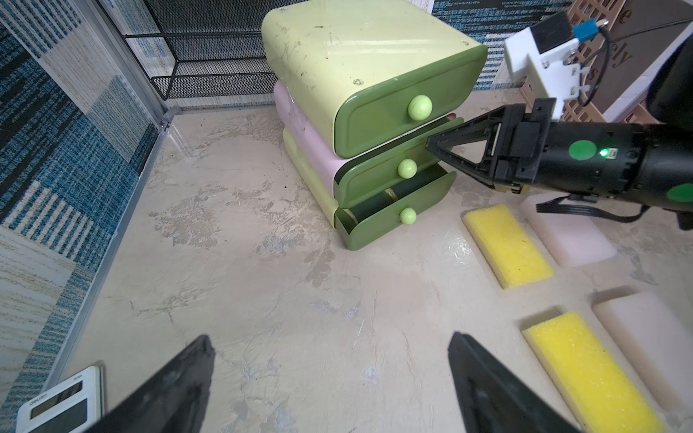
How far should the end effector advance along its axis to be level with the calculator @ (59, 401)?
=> I'd say 88 mm.
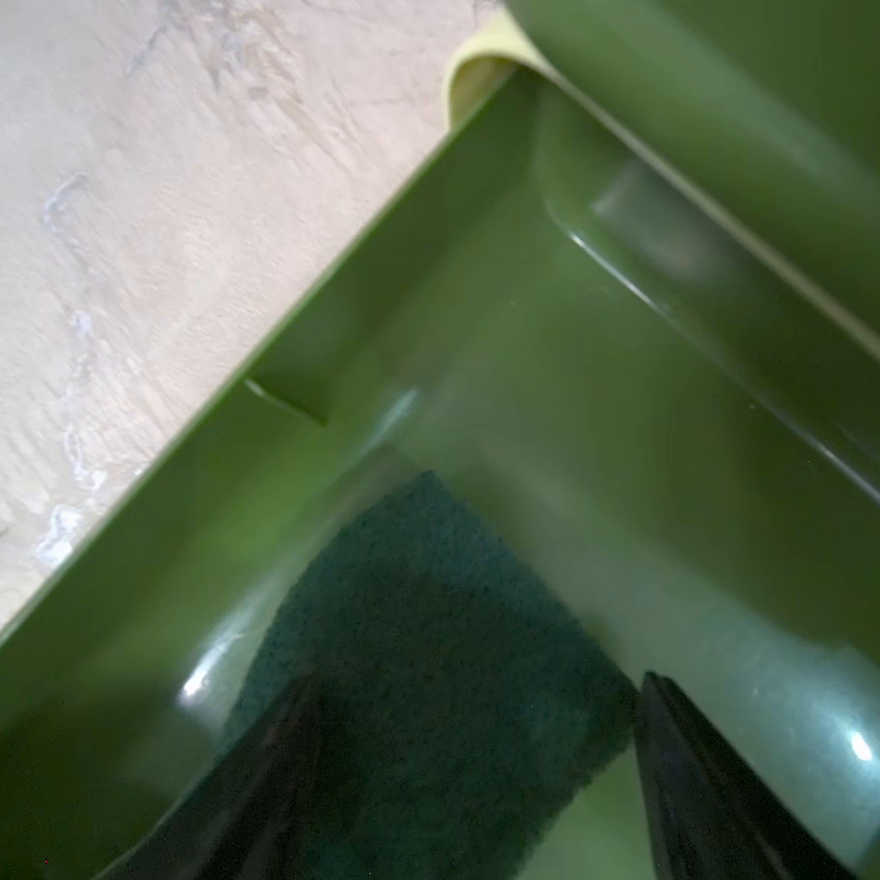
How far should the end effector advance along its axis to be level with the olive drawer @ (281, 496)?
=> I'd say 36 mm.
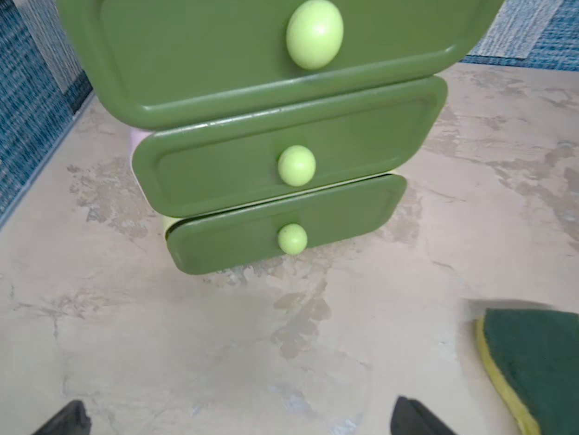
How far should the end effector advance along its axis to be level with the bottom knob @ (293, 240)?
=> I'd say 165 mm.
